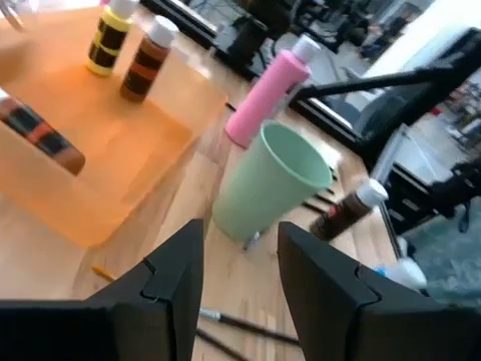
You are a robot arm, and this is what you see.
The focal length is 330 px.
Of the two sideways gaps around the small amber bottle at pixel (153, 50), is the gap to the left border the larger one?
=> no
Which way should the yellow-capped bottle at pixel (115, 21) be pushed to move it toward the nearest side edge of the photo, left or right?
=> left
